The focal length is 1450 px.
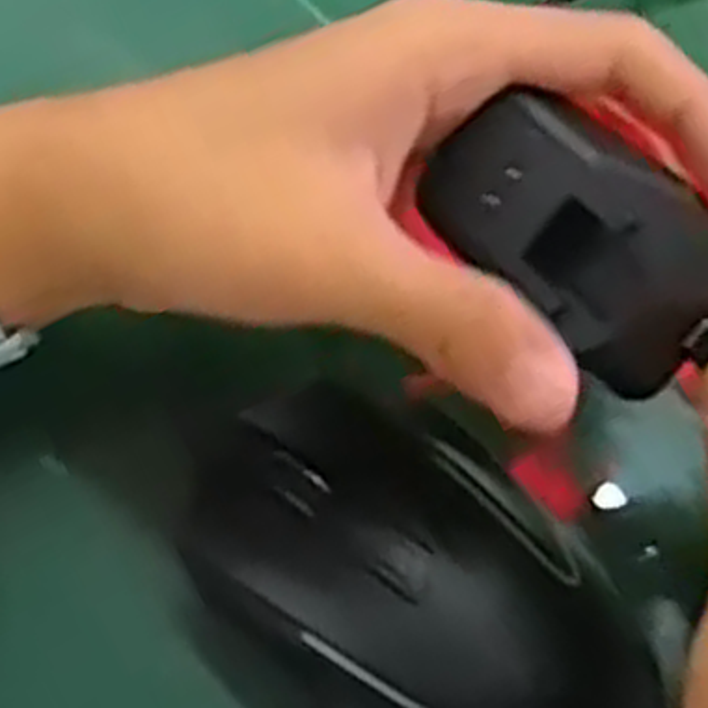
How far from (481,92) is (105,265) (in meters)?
0.088

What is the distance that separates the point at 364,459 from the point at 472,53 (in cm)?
10.1

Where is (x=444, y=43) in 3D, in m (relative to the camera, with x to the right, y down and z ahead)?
(0.018, -0.063, 0.293)

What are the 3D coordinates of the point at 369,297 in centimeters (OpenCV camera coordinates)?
(0.3, -1.1, 28.6)

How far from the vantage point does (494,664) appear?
0.330 metres

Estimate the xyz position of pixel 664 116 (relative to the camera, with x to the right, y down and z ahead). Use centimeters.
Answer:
(6.5, -5.0, 30.4)

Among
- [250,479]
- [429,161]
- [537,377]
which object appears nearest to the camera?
[537,377]

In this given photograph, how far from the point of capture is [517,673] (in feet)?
1.085

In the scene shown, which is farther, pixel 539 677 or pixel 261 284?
pixel 539 677

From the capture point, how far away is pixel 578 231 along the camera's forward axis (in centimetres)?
28.6

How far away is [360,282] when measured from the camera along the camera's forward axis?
0.937 ft

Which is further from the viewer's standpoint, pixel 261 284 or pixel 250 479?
pixel 250 479

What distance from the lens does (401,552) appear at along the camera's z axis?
0.326m

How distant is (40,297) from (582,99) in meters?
0.127

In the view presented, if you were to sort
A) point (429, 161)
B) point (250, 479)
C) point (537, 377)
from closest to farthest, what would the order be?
point (537, 377), point (429, 161), point (250, 479)

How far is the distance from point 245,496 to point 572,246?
108 mm

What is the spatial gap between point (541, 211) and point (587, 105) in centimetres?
3.2

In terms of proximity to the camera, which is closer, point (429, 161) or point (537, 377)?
point (537, 377)

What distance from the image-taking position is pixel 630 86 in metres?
0.302

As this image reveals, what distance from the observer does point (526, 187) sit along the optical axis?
0.291 metres

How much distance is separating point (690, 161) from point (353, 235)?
76 millimetres

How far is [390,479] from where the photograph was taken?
1.107ft

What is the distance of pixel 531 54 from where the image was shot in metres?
0.299
